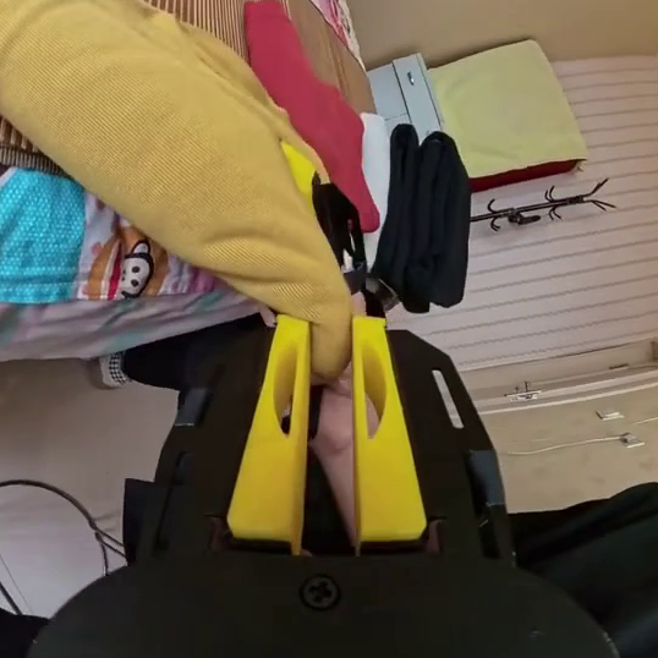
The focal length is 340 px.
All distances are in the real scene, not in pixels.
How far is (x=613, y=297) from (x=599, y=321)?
0.220m

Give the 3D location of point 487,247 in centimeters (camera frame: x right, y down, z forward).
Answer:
(120.6, -61.8, 244.0)

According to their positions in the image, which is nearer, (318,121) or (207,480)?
(207,480)

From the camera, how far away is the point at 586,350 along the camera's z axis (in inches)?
92.58

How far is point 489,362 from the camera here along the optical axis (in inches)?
102.48

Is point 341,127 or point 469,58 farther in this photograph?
point 469,58

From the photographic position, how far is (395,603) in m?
0.045

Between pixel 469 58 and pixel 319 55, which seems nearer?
pixel 319 55

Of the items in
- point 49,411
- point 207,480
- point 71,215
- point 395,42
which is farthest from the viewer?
point 395,42

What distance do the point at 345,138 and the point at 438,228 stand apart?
259mm

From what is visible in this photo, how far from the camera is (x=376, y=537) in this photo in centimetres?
6.2

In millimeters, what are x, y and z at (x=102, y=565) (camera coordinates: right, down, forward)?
(-588, 609, 659)

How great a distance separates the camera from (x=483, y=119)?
1.957m

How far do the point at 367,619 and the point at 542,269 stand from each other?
2.863m

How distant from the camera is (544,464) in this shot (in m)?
1.093

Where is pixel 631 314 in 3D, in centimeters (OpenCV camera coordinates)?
(244.5, -10.7, 215.8)

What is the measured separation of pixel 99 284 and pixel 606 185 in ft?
10.419

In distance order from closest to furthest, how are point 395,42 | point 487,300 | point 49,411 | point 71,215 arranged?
point 71,215, point 49,411, point 395,42, point 487,300

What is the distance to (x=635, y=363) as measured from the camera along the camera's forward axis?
7.316ft

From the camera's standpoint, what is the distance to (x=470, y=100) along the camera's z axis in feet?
6.473

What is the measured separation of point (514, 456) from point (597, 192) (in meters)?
2.197

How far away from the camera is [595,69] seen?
74.82 inches

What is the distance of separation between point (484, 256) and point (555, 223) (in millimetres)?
637
